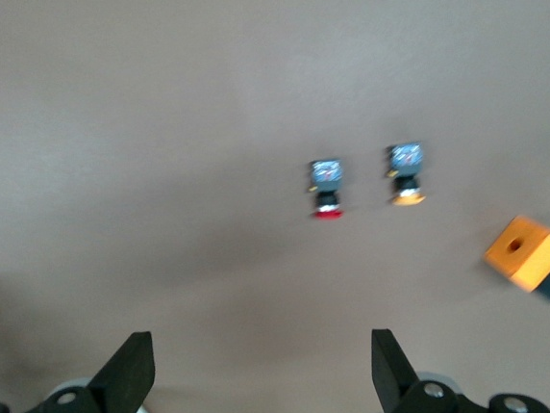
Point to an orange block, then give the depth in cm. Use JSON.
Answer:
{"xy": [535, 254], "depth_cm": 43.9}

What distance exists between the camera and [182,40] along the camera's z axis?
18.53 inches

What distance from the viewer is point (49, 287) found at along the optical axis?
57.0 centimetres

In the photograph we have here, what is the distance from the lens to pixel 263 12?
456 millimetres

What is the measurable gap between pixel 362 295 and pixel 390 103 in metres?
0.27

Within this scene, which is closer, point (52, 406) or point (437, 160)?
point (52, 406)

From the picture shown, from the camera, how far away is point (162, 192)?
52.3cm

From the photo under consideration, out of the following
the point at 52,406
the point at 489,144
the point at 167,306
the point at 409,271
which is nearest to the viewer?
the point at 52,406

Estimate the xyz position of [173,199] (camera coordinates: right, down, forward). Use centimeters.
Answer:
(-14.2, -1.0, 52.5)

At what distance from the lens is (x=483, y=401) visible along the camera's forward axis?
0.58 metres

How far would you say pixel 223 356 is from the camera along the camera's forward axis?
0.58m

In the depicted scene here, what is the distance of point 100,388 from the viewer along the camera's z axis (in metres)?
0.12

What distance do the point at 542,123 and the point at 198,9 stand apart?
46.6cm

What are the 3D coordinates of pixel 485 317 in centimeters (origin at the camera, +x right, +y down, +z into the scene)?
(31.5, 16.6, 54.5)

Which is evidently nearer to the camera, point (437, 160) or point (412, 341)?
point (437, 160)

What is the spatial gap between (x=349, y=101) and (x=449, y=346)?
398 mm

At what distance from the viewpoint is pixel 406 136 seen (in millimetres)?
485

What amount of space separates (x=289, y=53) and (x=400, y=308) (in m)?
0.39
